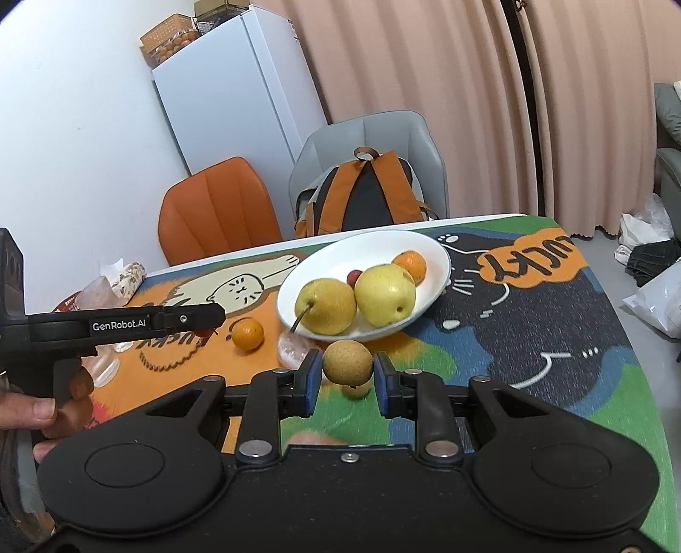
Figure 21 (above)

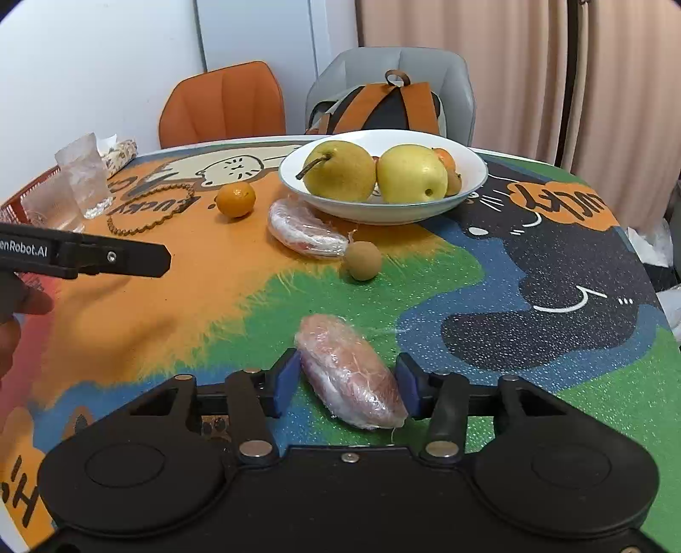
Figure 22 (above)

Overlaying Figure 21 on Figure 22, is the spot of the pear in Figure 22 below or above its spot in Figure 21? Above.
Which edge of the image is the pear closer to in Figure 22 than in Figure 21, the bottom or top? Top.
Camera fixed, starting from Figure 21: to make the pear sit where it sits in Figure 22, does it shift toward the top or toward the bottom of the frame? Toward the top.
